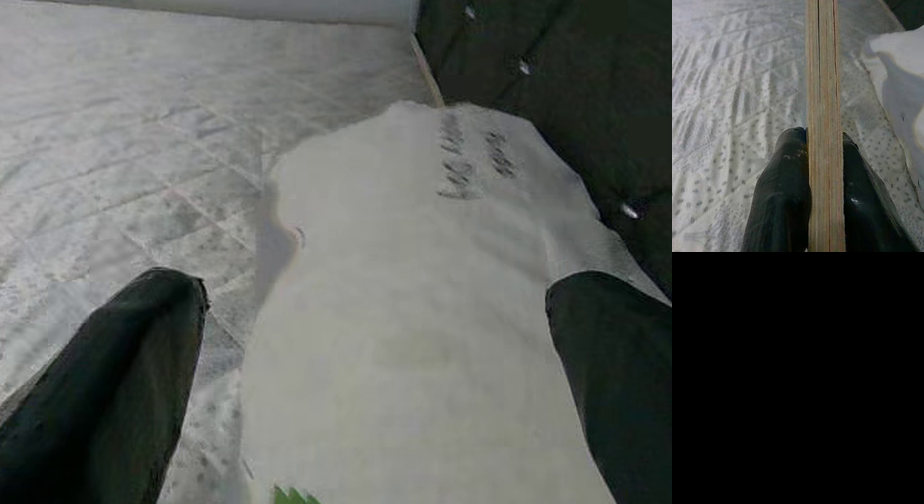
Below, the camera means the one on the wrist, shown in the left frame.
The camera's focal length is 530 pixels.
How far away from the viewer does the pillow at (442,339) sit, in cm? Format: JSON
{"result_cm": 30.8}
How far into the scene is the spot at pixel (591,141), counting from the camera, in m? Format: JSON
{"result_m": 0.472}
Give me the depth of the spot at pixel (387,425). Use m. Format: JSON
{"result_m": 0.285}
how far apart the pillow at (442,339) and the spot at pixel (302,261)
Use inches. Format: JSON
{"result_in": 5.6}
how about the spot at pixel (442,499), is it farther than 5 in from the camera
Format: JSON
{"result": true}
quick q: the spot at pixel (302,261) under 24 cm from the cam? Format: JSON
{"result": false}
